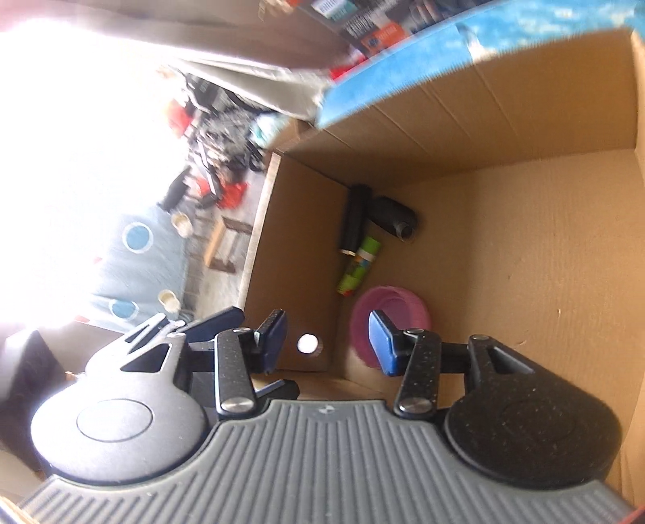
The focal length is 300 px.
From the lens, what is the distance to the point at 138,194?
1983 mm

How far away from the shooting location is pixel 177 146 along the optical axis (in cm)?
205.0

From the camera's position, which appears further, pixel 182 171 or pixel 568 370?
pixel 182 171

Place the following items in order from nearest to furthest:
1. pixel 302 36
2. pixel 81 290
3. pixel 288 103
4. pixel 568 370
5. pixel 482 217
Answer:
pixel 568 370 < pixel 482 217 < pixel 302 36 < pixel 288 103 < pixel 81 290

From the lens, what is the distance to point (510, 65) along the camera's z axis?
126 mm

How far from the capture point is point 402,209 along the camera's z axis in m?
0.29

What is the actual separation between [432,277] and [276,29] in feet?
4.33

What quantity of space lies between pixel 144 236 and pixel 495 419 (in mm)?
2444

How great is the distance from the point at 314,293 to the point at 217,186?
148.3cm

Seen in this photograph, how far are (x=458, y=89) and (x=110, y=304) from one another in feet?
8.06

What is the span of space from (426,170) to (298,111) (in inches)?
51.59

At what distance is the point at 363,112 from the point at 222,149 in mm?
1888

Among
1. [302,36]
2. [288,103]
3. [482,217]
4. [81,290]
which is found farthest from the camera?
[81,290]

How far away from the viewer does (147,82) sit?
71.43 inches

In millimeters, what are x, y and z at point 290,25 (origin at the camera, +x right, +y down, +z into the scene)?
(-166, -1011, 1105)

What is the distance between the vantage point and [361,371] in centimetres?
28.4

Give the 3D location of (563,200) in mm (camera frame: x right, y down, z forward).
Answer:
(182, -35, 177)

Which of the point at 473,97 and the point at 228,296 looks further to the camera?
the point at 228,296

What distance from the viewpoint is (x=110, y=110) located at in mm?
1715

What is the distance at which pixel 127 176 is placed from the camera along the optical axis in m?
1.91

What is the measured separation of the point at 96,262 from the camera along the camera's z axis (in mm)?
1778

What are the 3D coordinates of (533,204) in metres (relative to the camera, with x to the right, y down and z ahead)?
(0.164, -0.034, 0.197)

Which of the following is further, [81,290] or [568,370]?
[81,290]
